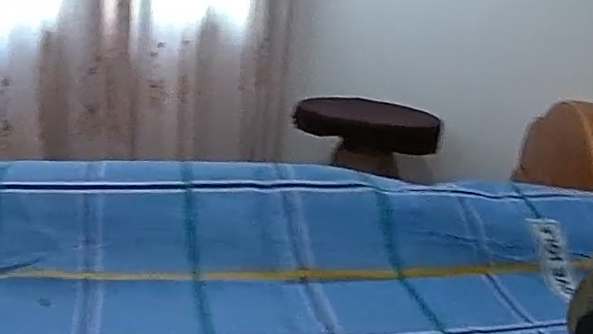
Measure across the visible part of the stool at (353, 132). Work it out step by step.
True span ≈ 57.6 cm
Opposite edges: (292, 120), (437, 149)
Span in the image = √((437 − 292)² + (149 − 120)²) = 148 px
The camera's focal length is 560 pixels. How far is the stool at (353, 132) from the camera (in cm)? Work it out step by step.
Depth = focal length × true span / span in the image = 560 × 57.6 / 148 = 217.9 cm
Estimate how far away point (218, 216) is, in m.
0.420
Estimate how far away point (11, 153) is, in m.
1.170
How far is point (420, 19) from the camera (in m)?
2.332
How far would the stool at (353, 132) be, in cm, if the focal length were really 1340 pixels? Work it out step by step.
Depth = focal length × true span / span in the image = 1340 × 57.6 / 148 = 521.5 cm
